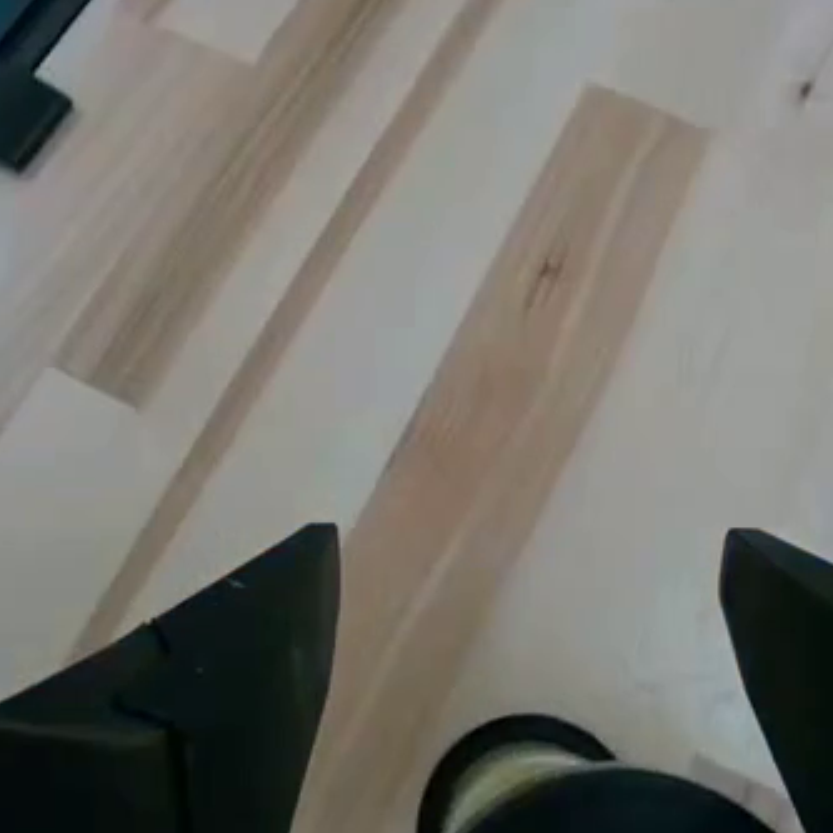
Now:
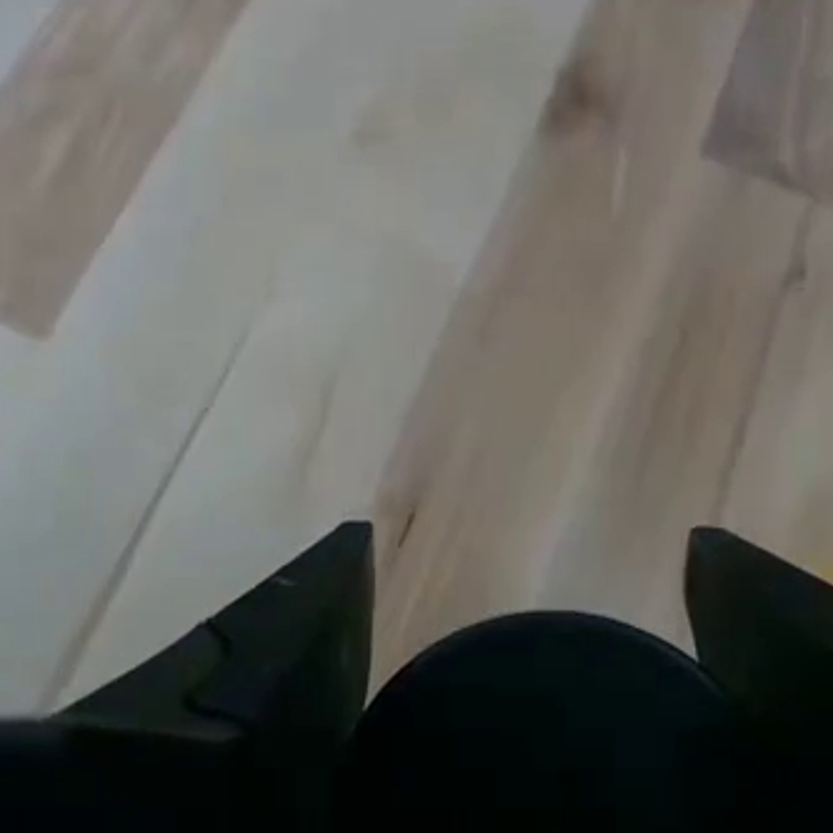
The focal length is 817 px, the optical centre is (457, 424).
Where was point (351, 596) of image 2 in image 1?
on the gripper
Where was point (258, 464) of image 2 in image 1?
out of view
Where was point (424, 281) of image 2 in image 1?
out of view
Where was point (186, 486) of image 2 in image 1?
out of view
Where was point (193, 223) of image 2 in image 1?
out of view
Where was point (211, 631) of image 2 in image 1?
on the gripper
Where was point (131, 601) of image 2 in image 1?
out of view
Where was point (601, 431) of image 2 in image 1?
out of view
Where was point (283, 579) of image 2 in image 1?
on the gripper
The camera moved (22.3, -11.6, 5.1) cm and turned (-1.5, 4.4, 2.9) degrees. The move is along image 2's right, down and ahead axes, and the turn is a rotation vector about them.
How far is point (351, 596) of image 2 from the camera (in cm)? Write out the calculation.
Match in image 1: it moves with the camera, so can't triangulate
Depth by eye ≈ 8.7 cm
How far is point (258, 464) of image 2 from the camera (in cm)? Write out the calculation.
Match in image 1: out of view, so can't triangulate
Depth by eye ≈ 18.8 cm
